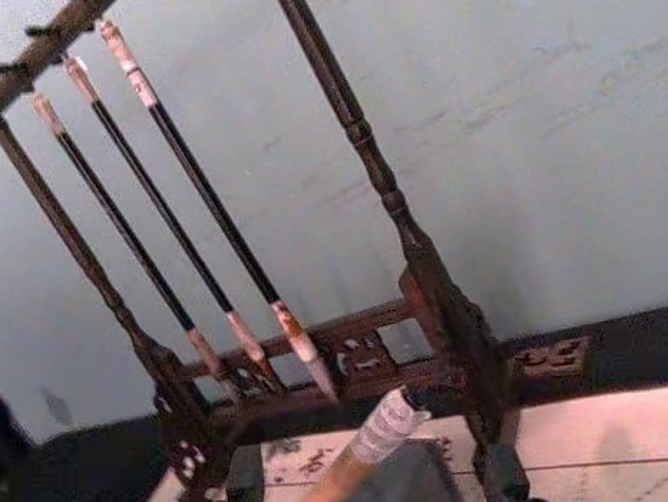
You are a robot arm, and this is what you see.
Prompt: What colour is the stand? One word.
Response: Brown

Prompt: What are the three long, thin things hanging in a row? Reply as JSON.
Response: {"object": "calligraphy brushes"}

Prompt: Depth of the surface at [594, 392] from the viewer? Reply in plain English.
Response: 33.2cm, roughly.

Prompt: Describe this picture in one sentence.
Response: Three calligraphy brushes hang from a dark carved wooden stand in front of a plain wall, with pale paper bearing dark marks below and a pale-wrapped rod end poking in from the bottom.

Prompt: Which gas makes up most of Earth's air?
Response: Nitrogen

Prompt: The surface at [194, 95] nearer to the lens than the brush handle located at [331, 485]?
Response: No

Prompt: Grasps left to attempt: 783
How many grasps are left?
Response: 783 grasps

